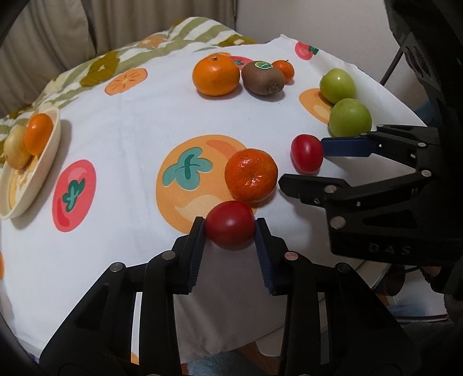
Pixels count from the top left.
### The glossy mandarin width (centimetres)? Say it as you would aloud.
four centimetres

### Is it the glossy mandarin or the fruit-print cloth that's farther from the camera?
the fruit-print cloth

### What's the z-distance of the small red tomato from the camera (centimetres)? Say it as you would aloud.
eleven centimetres

